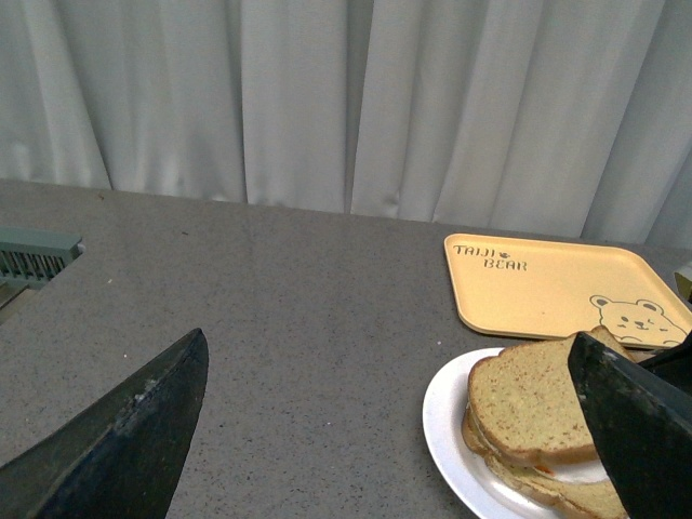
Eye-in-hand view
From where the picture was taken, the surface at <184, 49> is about 62.1 cm away.
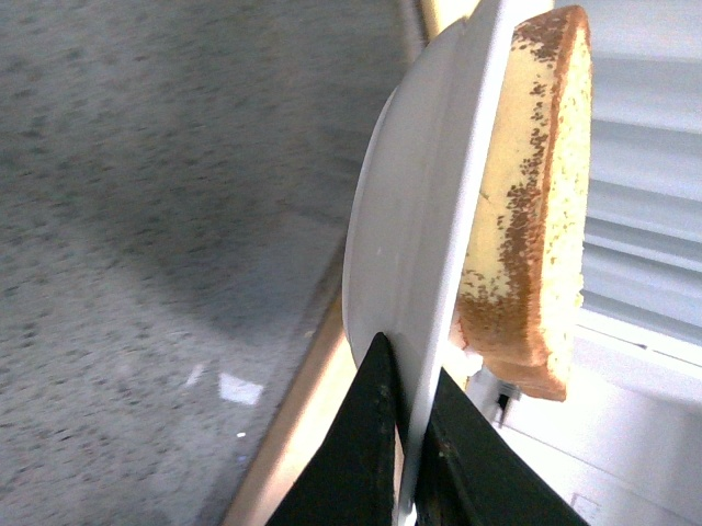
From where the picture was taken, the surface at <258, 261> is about 19.6 cm away.
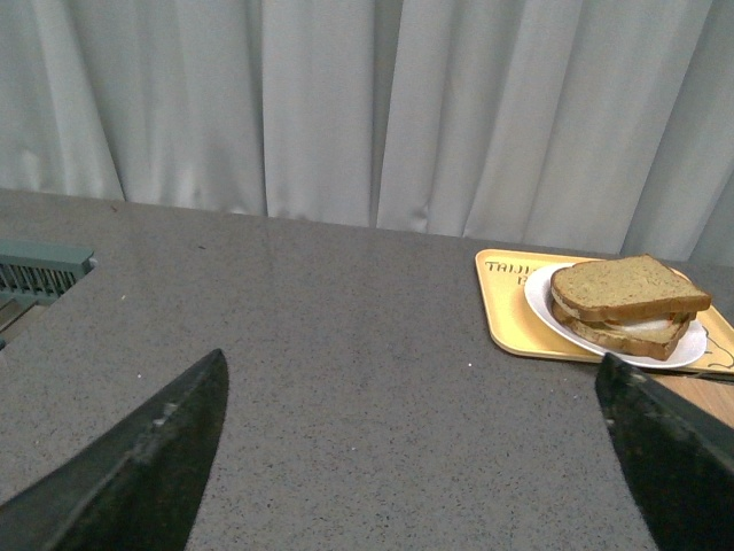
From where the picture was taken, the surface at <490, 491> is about 36.7 cm away.
